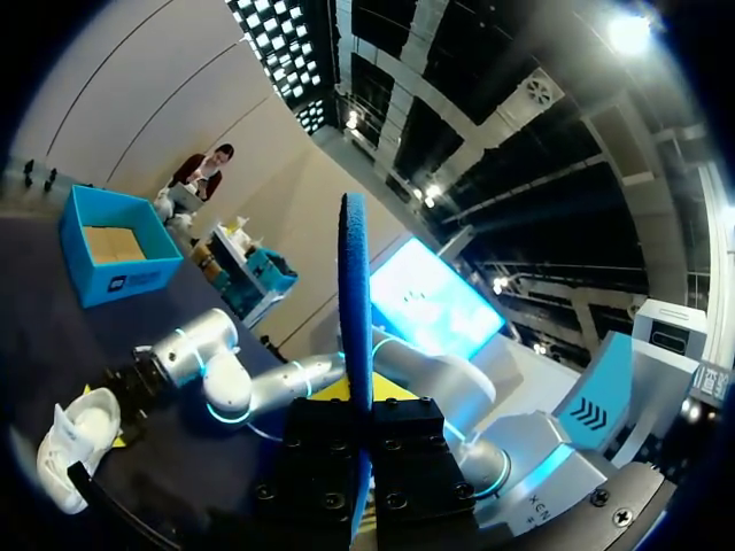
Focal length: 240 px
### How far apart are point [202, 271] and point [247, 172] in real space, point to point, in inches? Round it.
48 in

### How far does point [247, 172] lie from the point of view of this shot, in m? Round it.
2.16 m

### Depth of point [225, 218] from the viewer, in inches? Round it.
92 in

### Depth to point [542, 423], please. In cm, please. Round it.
34 cm

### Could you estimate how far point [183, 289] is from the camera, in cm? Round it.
71 cm

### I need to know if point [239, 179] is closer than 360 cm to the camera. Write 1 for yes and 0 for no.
1

